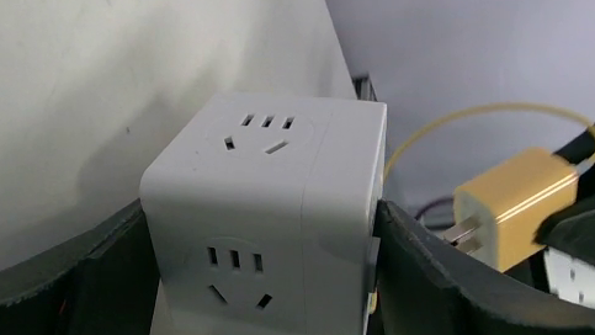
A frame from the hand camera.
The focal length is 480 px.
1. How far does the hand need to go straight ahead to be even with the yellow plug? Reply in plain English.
Counting only the direction the gripper points, the yellow plug is ahead of the jaw tips by 25mm.
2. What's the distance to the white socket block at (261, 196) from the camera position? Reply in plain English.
Measured from the camera, the white socket block at (261, 196) is 112mm away.
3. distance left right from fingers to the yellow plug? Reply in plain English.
The lateral shift required before the jaws line up with the yellow plug is 91mm right.
